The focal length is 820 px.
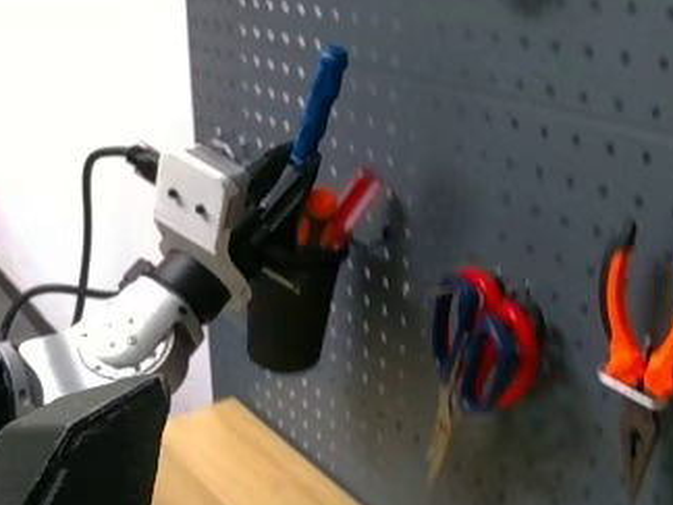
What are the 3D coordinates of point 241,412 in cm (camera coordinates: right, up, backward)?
(-10.3, -17.6, -89.3)

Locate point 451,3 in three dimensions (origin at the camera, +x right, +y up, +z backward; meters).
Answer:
(0.073, 0.156, -0.529)

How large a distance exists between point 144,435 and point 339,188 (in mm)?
581

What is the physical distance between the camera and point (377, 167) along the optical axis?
62.2cm

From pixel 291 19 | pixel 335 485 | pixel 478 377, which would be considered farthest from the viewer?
pixel 335 485

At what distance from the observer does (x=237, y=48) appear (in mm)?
758

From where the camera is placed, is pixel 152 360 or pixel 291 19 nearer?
pixel 152 360

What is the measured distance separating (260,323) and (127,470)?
0.539 metres

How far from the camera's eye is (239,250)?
0.514 meters

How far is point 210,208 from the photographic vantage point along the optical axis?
485mm

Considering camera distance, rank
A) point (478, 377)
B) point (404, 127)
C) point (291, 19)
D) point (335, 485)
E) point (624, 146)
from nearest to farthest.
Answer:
point (624, 146) < point (478, 377) < point (404, 127) < point (291, 19) < point (335, 485)

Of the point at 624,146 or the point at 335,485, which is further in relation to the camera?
the point at 335,485

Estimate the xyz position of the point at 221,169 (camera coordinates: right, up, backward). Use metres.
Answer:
(-0.065, 0.047, -0.479)

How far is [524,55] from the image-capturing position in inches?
19.28

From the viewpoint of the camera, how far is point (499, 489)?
23.29 inches

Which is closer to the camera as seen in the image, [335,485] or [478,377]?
[478,377]

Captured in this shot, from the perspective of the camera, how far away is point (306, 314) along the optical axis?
0.611m

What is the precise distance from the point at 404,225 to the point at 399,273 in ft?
0.129

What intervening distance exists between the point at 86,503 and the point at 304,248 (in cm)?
50.5

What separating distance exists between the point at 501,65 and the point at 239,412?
52.5 centimetres

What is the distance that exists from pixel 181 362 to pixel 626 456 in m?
0.269

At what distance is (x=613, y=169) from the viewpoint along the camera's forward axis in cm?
45.2

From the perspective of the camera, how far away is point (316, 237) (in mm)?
584
